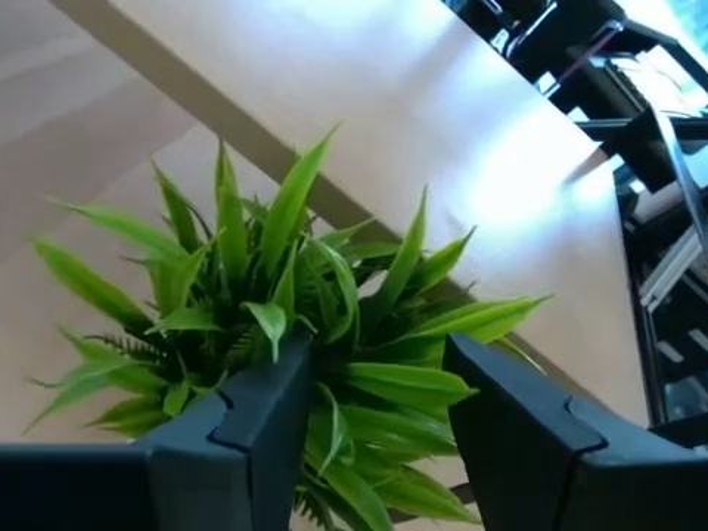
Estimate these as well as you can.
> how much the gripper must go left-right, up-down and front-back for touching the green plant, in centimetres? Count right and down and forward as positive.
(-2.9, -1.3, +1.3)
